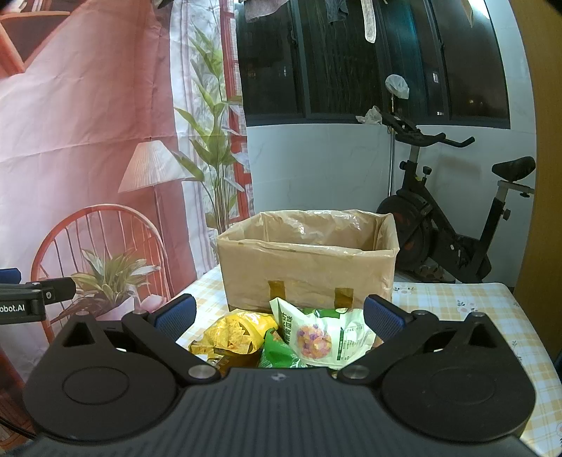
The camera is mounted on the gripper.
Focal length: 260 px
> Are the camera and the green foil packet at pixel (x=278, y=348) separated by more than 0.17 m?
Yes
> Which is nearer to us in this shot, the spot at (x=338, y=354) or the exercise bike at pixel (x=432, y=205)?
The spot at (x=338, y=354)
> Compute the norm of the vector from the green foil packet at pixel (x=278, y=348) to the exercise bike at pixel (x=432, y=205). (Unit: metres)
Around 1.287 m
